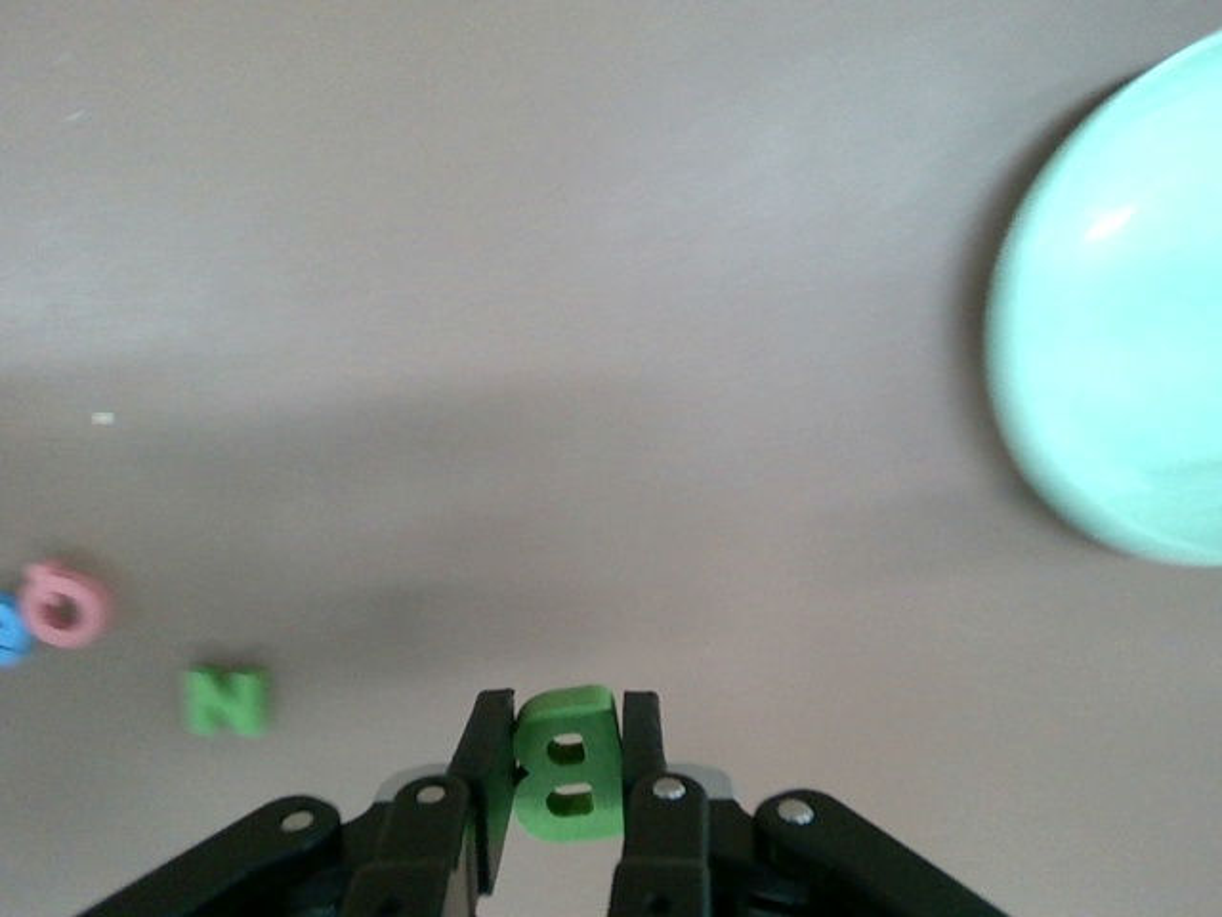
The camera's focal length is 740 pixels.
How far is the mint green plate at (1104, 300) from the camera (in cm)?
27.6
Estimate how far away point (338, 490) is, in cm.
30.9
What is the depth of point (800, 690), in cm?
32.7
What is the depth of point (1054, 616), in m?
0.32
